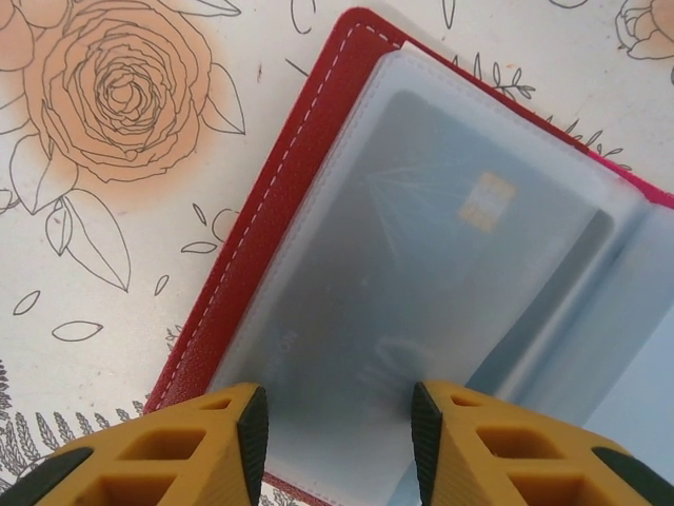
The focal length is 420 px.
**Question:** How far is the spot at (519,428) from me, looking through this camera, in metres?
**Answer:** 0.070 m

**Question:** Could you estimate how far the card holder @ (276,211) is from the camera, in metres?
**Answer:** 0.093 m

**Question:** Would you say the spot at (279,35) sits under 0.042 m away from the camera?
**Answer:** no

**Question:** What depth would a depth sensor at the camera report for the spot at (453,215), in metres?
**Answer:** 0.087 m

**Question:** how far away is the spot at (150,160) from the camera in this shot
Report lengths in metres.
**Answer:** 0.093 m

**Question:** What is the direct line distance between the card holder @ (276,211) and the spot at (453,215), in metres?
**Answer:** 0.038 m

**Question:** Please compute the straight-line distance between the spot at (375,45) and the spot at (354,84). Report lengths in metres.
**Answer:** 0.009 m

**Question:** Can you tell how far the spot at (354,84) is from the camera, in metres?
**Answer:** 0.086 m

